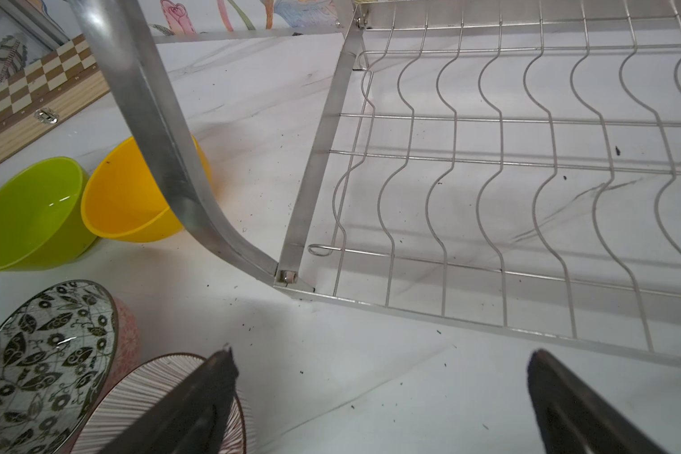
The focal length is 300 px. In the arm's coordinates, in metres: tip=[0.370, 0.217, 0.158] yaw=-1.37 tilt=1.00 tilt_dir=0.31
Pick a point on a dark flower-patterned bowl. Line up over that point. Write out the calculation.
Dark flower-patterned bowl: pixel (61, 351)
Going straight down, the gripper lands at: (408, 377)
Offset right in the picture ≈ -0.291 m
Offset up in the picture ≈ 0.019 m
Picture right, in the arm's axes = (cos(yaw), sin(yaw)) = (cos(-1.37), sin(-1.37)) = (0.199, -0.980)
Picture up, in the arm's axes = (-sin(yaw), cos(yaw)) = (0.980, 0.199)
Move = offset right × picture right + offset up × picture up = -0.291 × (0.199, -0.980) + 0.019 × (0.980, 0.199) = (-0.039, 0.289) m
New position = tip + move = (0.370, 0.217) + (-0.039, 0.289) = (0.331, 0.506) m
Distance to move = √((-0.039)² + 0.289²) = 0.292 m
Lined up to begin with (within 0.02 m)? 0.292 ≥ 0.02, so no
